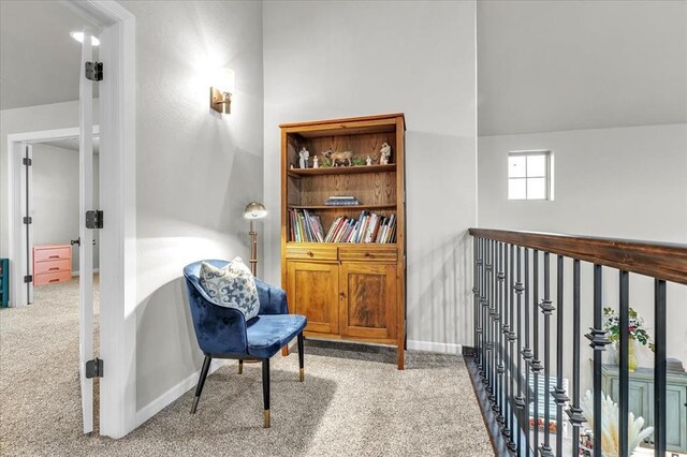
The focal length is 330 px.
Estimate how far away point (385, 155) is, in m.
2.74
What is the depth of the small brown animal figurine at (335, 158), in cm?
286.7
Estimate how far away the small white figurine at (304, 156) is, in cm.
288.9
